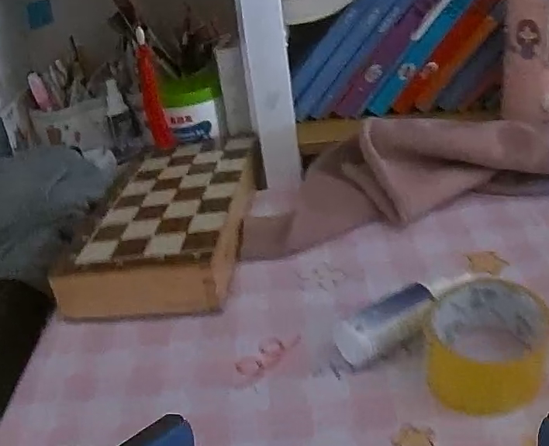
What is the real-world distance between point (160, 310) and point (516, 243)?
0.32 metres

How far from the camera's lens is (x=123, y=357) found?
434mm

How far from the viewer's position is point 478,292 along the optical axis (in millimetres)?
383

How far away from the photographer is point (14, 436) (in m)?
0.37

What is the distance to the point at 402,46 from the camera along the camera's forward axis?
66.0cm

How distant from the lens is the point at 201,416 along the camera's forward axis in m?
0.37

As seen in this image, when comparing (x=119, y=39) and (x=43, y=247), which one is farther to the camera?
(x=119, y=39)

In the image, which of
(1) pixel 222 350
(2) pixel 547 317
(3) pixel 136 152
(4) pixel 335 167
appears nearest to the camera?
(2) pixel 547 317

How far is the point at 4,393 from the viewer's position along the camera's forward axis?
1.407 feet

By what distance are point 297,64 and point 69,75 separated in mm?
345

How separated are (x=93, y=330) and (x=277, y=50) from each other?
330 mm

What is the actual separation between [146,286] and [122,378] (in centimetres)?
7.9

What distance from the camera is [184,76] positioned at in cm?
74.8

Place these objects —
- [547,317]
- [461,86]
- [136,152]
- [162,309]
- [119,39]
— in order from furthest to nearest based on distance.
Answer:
[119,39]
[136,152]
[461,86]
[162,309]
[547,317]

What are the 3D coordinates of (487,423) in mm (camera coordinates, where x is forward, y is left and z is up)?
(324, -130, -123)

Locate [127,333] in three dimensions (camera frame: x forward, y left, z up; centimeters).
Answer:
(46.1, 12.3, -8.8)

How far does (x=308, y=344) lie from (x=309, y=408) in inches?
2.46

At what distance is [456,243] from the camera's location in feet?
1.66

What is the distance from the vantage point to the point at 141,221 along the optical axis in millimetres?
523

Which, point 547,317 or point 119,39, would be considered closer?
point 547,317

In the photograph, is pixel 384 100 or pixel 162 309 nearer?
pixel 162 309

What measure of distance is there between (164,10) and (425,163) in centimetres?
49.0

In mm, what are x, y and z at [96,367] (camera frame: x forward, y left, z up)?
(428, 142, -108)
